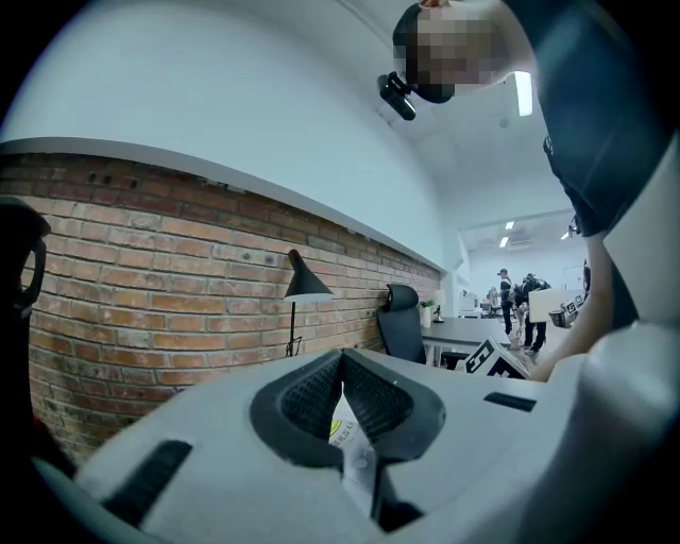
depth of the point at [386, 206]
Roughly is fine. Reply in plain English.
The camera is 38 inches from the point at [386, 206].
Find the real distance, not the image one, between the point at [418, 194] and the point at [368, 258]. Roughly is fine. Reply in plain English.
The distance is about 44 inches.
Which is closer to where the photo was taken from, the point at [300, 317] or the point at [368, 258]? Reply in plain English.
The point at [300, 317] is nearer the lens.
Distance from camera to the point at [393, 126]: does it exceed 100 inches?
no
Depth estimate for the point at [455, 305], please. Roughly is fine. Reply in plain English.
About 87 inches.
